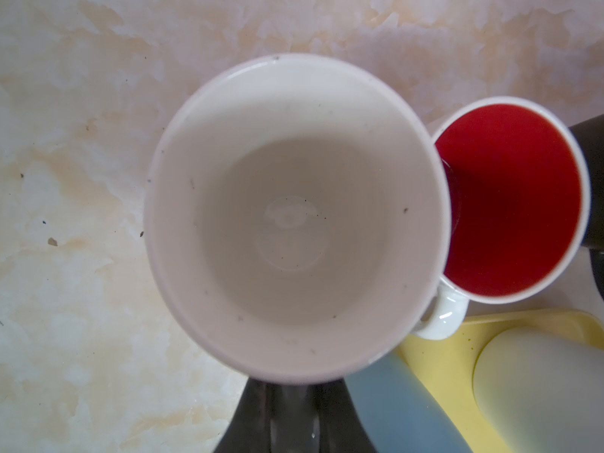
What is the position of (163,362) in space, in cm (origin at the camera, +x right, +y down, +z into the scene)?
(-9.9, 9.1, 18.0)

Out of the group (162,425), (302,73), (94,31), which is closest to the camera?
(302,73)

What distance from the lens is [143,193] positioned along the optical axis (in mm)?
170

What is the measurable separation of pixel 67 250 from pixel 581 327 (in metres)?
0.386

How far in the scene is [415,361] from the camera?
20.0cm

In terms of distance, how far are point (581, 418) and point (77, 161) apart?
0.321m

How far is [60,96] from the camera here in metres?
0.159

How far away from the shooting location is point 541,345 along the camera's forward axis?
7.09 inches

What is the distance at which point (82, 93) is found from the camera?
161 millimetres

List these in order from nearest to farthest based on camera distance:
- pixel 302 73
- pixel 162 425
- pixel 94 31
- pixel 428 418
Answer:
pixel 302 73, pixel 428 418, pixel 94 31, pixel 162 425

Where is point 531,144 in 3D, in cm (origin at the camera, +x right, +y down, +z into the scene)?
(11.0, -3.7, 12.5)

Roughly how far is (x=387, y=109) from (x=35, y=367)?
25.9 cm

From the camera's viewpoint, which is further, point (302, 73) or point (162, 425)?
point (162, 425)

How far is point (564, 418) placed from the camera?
14.2 cm

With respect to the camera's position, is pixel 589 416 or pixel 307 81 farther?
pixel 589 416

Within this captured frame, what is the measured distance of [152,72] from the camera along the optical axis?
0.165 m

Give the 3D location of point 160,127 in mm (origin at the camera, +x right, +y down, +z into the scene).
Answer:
(-98, -65, 169)

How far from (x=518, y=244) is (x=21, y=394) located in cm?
32.3

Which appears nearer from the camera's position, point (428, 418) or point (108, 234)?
point (428, 418)

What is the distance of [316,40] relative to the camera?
0.177 meters

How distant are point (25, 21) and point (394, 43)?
0.830ft

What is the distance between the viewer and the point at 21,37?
0.154 metres

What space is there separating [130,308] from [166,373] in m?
0.050
